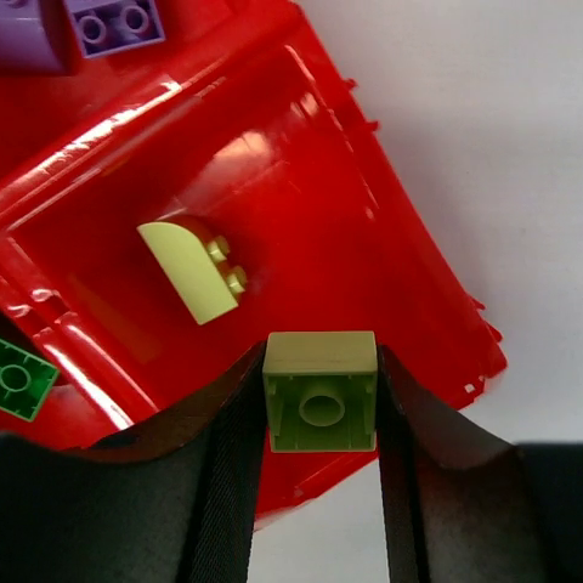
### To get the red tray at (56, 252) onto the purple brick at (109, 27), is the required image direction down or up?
up

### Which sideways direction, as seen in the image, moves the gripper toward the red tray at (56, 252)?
left

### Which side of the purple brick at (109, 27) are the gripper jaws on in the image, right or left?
right

